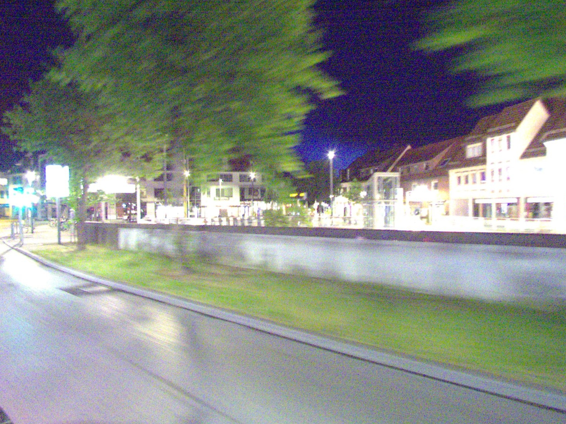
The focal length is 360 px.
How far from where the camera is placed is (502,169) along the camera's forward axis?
35891mm

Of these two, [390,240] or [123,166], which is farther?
[123,166]

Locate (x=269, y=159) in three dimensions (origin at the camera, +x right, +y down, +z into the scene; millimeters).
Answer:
(-278, -1032, 7298)

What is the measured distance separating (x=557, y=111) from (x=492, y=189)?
8225mm

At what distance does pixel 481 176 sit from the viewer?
127ft

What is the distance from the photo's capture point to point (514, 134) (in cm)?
3390

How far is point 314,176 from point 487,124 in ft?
78.3

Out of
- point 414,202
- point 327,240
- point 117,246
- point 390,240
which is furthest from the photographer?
point 414,202

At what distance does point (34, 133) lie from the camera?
481 inches

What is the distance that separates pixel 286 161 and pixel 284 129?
2.99 ft

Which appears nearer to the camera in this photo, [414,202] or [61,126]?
[61,126]

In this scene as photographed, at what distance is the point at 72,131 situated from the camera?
13.4m

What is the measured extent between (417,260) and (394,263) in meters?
0.39

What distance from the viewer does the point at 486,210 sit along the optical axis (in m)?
42.0

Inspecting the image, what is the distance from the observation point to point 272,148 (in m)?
7.36

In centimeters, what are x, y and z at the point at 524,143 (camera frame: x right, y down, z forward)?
(2169, -602, 3392)

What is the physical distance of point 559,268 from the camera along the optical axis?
5244mm

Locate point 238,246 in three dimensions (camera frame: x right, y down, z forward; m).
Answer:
(-1.12, 0.85, 9.07)

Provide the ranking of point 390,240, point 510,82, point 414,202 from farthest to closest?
1. point 414,202
2. point 390,240
3. point 510,82

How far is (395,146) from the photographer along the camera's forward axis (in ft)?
200

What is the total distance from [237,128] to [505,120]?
36.3 m

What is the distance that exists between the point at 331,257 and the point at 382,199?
2551 centimetres
